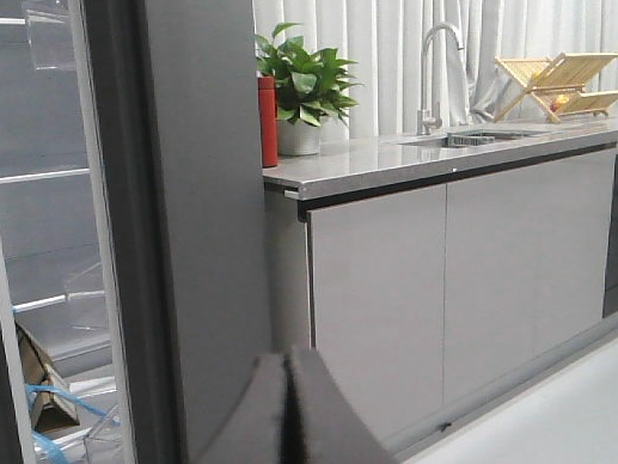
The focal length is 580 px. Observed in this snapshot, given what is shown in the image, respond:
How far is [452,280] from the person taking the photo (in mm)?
1675

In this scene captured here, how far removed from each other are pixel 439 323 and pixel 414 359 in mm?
135

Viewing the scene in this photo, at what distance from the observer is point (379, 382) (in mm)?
1499

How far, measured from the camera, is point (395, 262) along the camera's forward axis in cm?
150.7

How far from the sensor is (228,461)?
0.247ft

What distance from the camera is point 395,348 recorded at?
5.022 feet

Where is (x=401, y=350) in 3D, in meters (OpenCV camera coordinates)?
(0.241, 0.312, 1.547)

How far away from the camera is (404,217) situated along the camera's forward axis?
59.83 inches

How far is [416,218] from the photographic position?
154.9cm

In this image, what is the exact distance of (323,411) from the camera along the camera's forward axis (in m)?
0.088

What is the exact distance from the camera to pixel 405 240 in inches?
60.24

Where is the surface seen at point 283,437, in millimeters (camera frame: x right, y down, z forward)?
(-4, 30, 85)

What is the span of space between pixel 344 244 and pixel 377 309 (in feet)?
0.665

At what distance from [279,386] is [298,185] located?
3.959ft

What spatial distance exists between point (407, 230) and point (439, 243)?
0.143 m

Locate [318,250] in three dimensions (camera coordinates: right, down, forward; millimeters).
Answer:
(22, 42, 1331)
